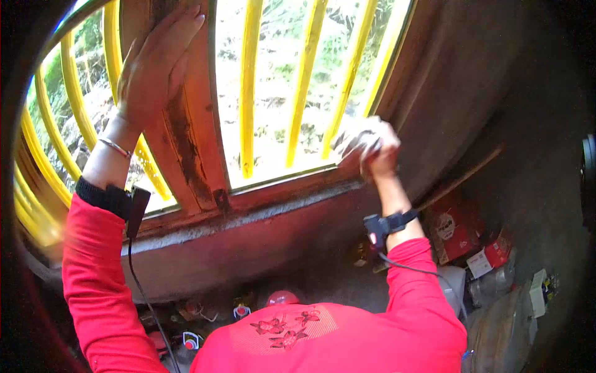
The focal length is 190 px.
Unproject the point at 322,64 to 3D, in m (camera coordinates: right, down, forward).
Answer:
(0.179, -1.250, 1.717)

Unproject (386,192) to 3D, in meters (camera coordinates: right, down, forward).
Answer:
(0.163, 0.017, 0.358)

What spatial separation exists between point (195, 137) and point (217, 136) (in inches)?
1.49

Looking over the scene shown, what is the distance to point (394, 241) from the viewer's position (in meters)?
0.337

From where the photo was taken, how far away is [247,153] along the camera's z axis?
0.393m

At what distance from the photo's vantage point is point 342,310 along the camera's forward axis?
22.3 cm

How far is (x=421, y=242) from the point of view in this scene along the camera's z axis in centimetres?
30.2

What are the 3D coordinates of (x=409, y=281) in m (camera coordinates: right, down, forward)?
(0.169, 0.158, 0.246)

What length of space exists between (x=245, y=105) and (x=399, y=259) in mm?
399

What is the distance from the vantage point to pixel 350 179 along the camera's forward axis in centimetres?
56.5

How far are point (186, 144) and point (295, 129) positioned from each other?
23.1 cm

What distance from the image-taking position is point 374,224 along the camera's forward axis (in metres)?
0.364

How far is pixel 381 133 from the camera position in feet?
1.124

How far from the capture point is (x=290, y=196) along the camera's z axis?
0.491 m

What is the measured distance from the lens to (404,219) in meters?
0.328
